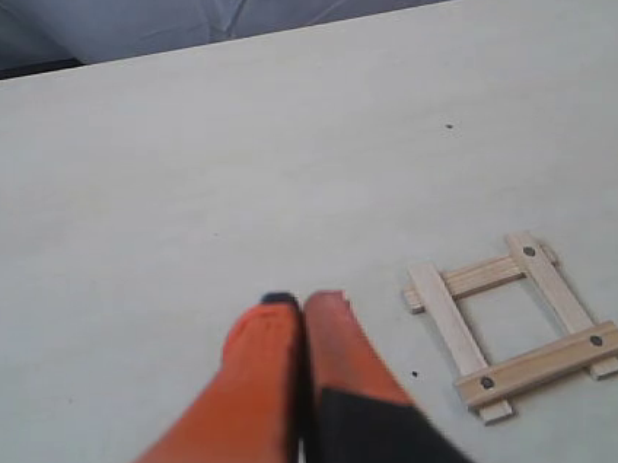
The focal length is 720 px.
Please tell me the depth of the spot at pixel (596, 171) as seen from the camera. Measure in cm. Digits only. 56.6
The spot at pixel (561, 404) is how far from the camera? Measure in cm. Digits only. 43.9
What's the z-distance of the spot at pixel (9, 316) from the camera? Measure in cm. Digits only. 49.7
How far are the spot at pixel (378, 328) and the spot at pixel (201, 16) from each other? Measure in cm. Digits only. 50.5
